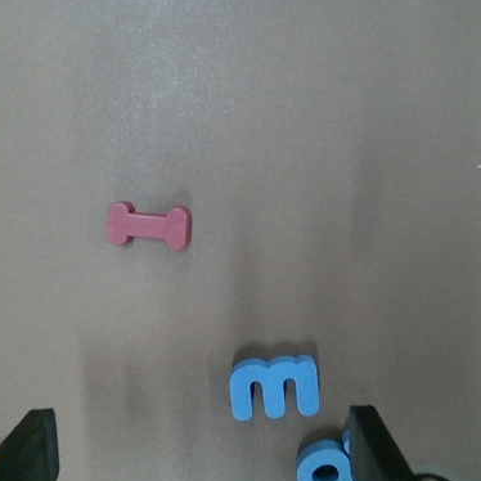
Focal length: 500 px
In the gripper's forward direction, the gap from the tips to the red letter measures 0.041 m.
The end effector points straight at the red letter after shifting 0.023 m to the left and 0.058 m up.
